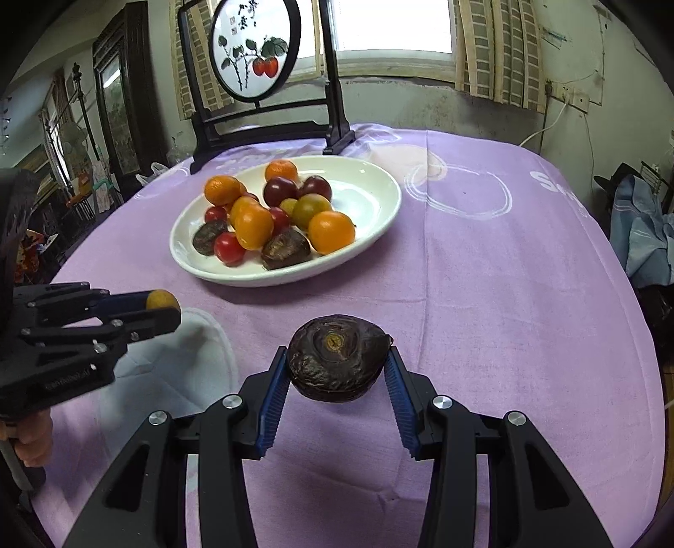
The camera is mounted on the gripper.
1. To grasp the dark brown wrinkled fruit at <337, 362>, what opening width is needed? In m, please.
The dark brown wrinkled fruit at <337, 362> measures 0.043 m across.
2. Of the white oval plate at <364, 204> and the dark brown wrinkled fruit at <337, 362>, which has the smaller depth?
Comparing the white oval plate at <364, 204> and the dark brown wrinkled fruit at <337, 362>, the smaller distance from the camera belongs to the dark brown wrinkled fruit.
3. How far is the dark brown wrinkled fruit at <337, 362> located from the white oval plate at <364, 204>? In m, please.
A straight line from the dark brown wrinkled fruit at <337, 362> to the white oval plate at <364, 204> would be 0.216 m long.
